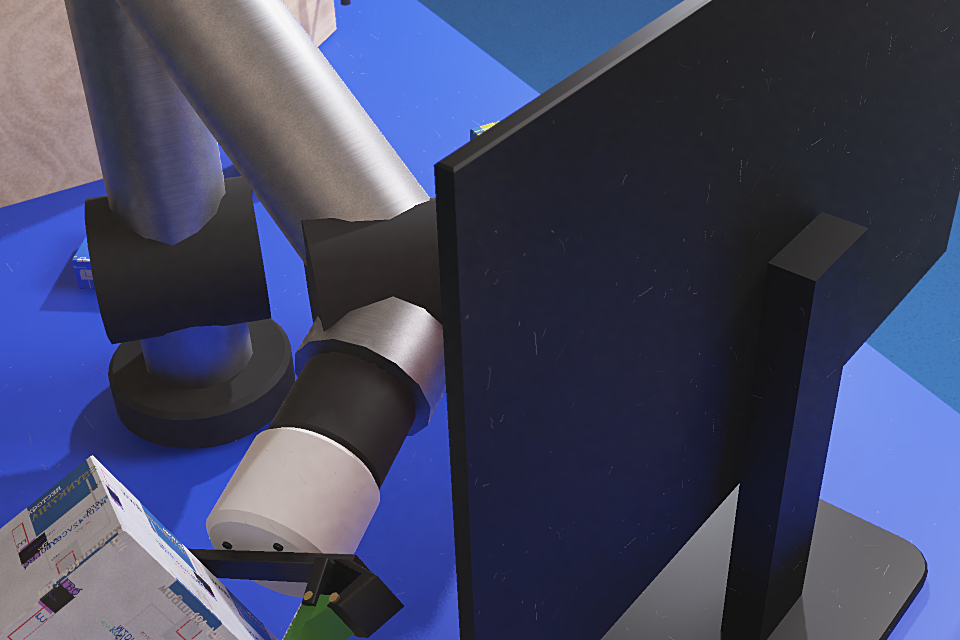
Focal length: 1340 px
Which one's further back, point [897, 590] or point [119, 581]? Answer: Point [897, 590]
How far is it from point [258, 266] over to point [119, 581]? Answer: 39.7 centimetres
How far away does point [359, 516] sit from the point where this was shot? Answer: 63.8 centimetres
